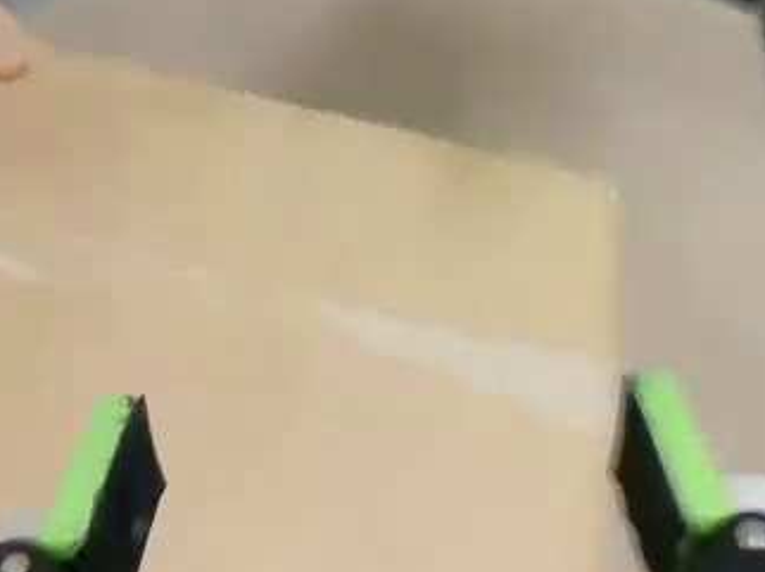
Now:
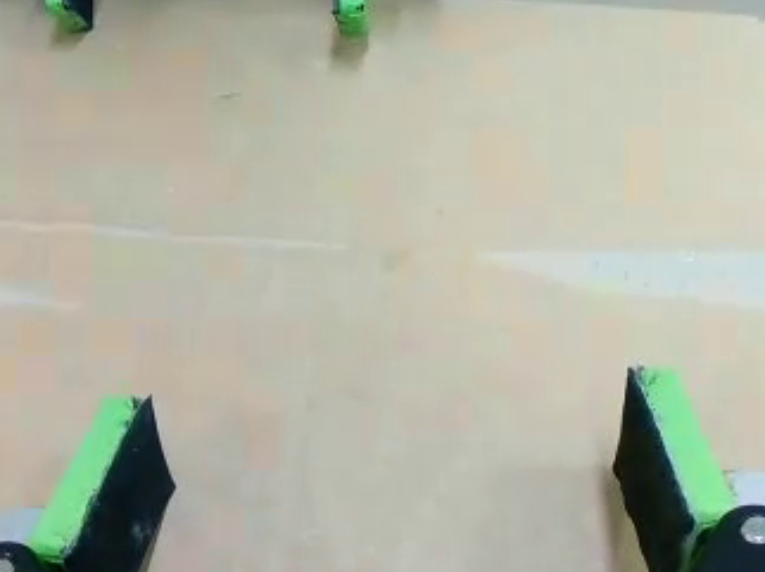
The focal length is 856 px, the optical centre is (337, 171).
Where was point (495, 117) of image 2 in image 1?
[351, 222]
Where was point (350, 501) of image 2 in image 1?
[168, 419]
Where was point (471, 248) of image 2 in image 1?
[294, 302]
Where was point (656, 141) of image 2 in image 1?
[452, 261]
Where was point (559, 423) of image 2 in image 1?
[296, 411]
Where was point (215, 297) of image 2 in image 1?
[139, 296]
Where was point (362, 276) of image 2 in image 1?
[224, 304]
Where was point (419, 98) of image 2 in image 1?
[309, 199]
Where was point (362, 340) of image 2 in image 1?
[209, 339]
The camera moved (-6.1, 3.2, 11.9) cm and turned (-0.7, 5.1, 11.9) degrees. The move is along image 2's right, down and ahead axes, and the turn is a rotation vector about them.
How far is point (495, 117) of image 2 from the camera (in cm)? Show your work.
In image 1: (351, 222)
Lens distortion: small
Corrected for the turn = (351, 222) rotated by (0.7, -5.1, -11.9) degrees = (284, 216)
Parallax in x = 284 − 495 = -211 px
Pixels from centre = 284 − 337 = -53 px
Depth = (focal length × move right − pixels from centre × move ahead) ÷ parallax = (856 × (-6.1) − (-53) × 11.9) ÷ (-211) = (-5221.6 − (-630.7)) ÷ (-211) = -4590.9 ÷ (-211) = 21.8 cm
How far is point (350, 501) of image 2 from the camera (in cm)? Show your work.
In image 1: (168, 419)
Lens distortion: too large to triangulate
Estimated depth ≈ 13.6 cm
